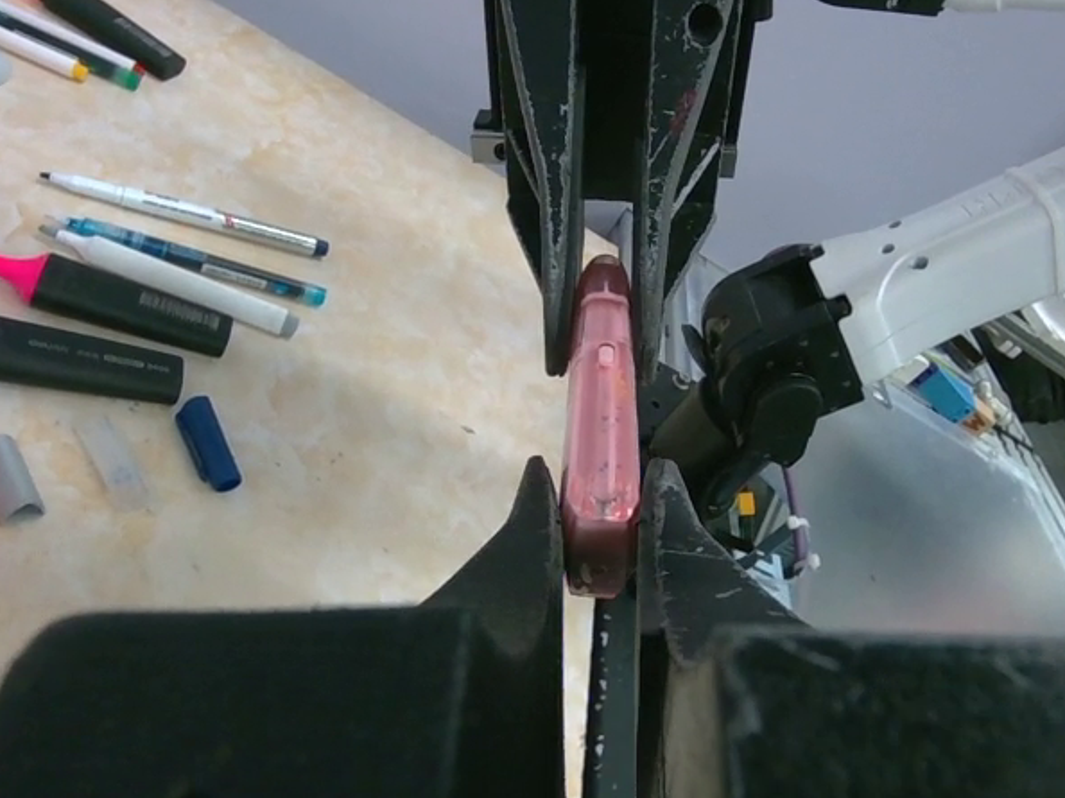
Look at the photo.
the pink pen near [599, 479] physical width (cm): 1.2
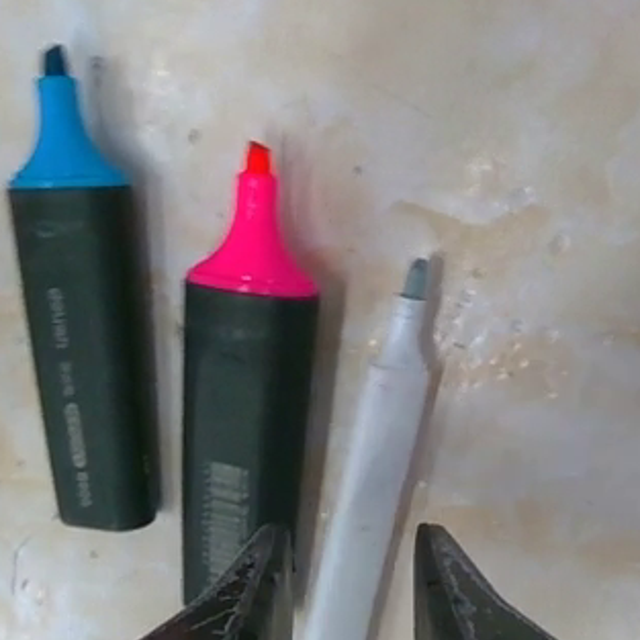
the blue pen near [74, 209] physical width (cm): 2.6
